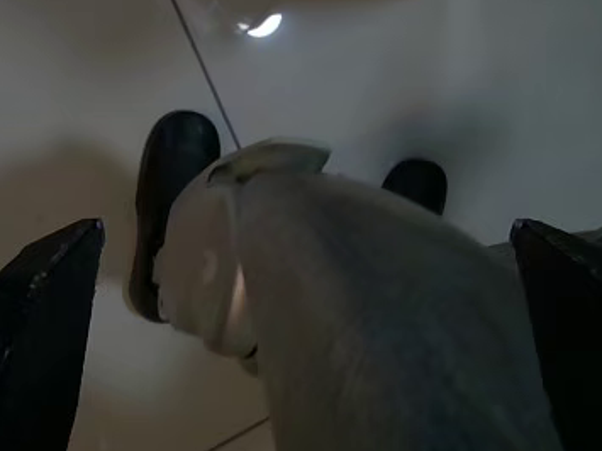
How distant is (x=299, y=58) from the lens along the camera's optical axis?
59.5 centimetres

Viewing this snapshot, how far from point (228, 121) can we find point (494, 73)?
251 mm

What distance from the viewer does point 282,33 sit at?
58.7 cm

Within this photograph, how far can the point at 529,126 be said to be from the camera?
0.660m

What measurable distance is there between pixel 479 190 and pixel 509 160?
41mm

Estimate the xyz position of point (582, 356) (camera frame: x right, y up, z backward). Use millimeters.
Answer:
(37, -17, -96)

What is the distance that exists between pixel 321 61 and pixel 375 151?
0.313ft

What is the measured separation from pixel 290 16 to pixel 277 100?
0.074 m

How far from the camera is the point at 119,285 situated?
1.965ft

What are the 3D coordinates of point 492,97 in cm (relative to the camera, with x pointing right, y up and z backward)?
(17.7, 11.9, -64.4)

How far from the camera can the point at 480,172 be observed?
2.160ft

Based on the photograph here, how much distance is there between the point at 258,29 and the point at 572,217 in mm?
356

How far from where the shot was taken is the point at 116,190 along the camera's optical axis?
582mm

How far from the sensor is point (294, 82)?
1.964ft

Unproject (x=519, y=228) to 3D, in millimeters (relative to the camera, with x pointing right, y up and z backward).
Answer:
(35, 0, -115)

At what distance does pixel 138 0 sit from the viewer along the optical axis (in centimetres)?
55.5

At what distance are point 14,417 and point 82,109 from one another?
519mm

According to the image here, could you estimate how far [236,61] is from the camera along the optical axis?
0.584 metres
